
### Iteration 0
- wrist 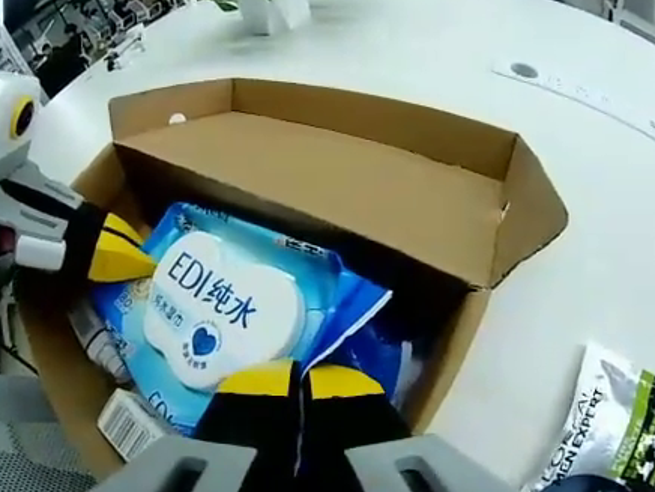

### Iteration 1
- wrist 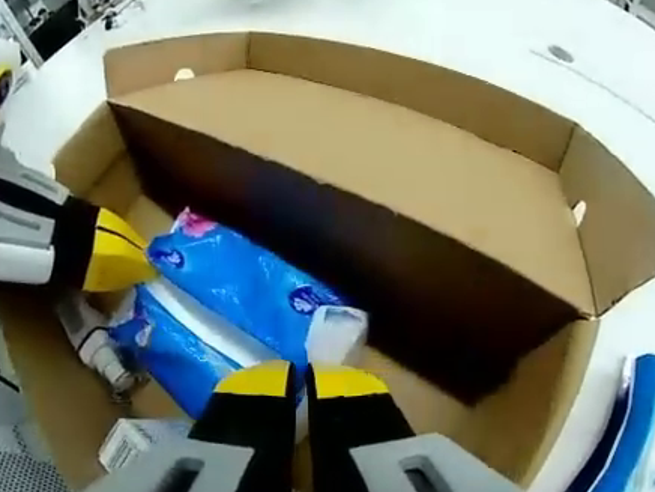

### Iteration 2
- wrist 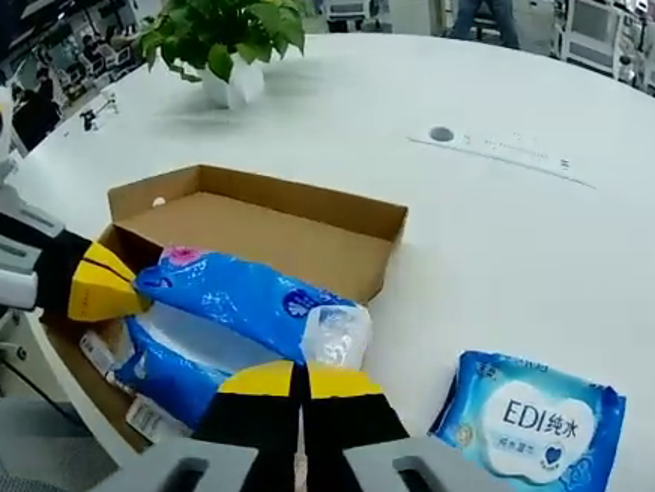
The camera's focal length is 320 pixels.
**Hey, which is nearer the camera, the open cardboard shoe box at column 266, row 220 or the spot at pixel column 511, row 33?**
the open cardboard shoe box at column 266, row 220

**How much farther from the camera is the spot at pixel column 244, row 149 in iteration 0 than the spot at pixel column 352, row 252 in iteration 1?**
0.084 m

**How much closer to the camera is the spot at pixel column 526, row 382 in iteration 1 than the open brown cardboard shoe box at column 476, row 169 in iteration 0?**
0.131 m

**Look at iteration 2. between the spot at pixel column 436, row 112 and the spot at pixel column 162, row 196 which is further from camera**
the spot at pixel column 436, row 112

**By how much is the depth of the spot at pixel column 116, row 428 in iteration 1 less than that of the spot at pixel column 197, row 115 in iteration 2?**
0.566 m

